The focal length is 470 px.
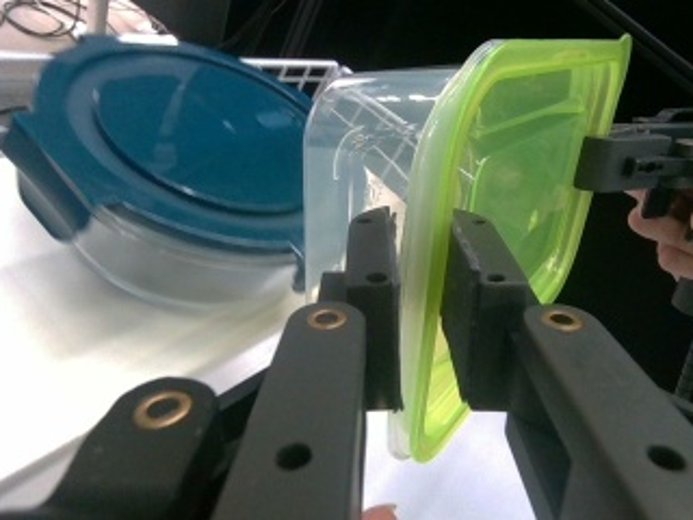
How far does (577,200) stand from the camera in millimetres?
205

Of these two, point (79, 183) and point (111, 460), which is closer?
point (111, 460)

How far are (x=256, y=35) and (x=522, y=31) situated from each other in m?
0.905

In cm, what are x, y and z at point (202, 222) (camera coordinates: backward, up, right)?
(-18.0, 1.4, -5.3)

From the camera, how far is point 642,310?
1.047 metres

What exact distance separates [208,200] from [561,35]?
1.227m

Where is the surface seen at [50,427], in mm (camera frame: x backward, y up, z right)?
(-176, -60, -105)

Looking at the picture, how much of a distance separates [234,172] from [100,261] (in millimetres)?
67

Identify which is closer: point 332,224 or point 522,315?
point 522,315

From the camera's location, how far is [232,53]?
68.25 inches

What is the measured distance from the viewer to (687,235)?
0.222 m

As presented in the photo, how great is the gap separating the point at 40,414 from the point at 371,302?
0.156m

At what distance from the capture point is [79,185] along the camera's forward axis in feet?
0.548

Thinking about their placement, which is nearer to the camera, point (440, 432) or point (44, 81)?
point (440, 432)

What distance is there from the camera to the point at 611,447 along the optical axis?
5.0 cm

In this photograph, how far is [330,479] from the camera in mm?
48

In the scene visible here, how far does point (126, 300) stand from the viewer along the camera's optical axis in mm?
221
